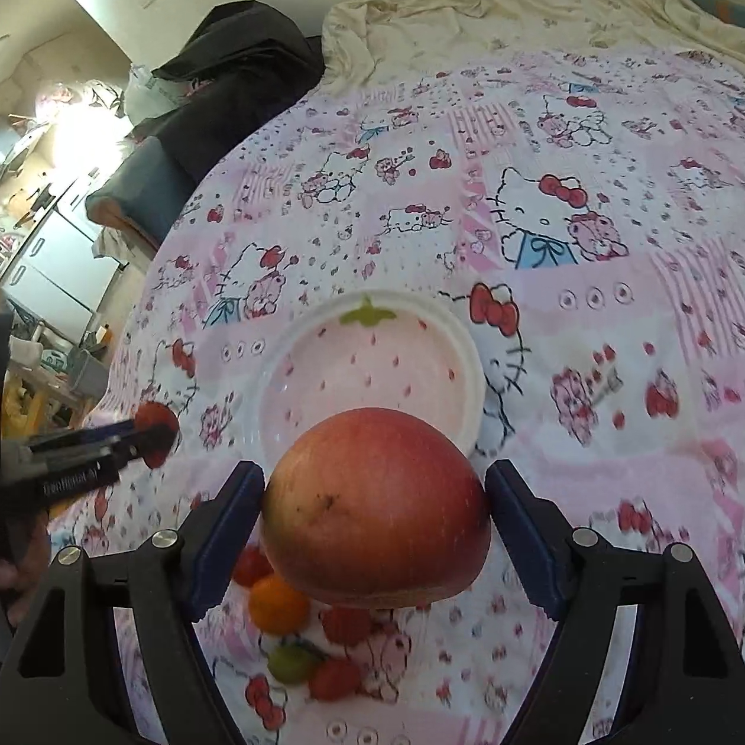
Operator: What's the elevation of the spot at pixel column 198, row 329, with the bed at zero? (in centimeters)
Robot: 2.3 cm
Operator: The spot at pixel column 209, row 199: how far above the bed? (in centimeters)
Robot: 6.1 cm
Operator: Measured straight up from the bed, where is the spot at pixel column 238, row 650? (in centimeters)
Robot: 2.0 cm
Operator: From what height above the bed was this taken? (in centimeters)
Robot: 22.7 cm
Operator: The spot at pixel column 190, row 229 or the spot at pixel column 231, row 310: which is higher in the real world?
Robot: the spot at pixel column 190, row 229
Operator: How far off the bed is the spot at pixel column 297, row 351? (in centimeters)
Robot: 0.0 cm
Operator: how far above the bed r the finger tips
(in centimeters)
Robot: 10.7 cm
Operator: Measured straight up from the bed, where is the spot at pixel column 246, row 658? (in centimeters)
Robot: 1.7 cm
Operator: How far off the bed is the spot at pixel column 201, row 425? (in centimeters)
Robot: 0.0 cm
